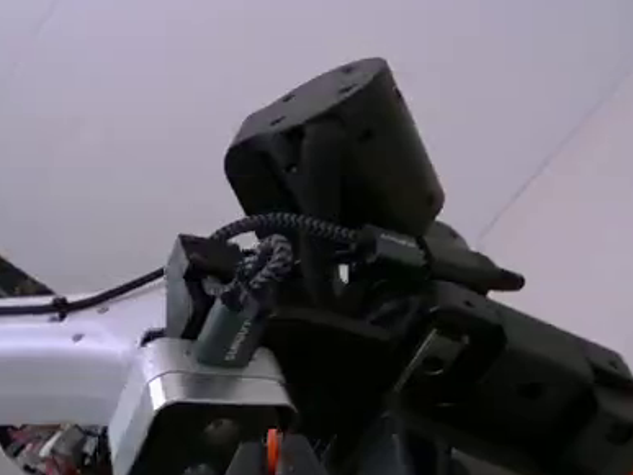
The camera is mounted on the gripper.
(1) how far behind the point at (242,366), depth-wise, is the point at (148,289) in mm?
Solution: 135
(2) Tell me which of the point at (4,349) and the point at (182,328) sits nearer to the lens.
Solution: point at (182,328)
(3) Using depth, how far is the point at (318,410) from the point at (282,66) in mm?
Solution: 631
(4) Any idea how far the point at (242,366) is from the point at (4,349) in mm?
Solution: 169
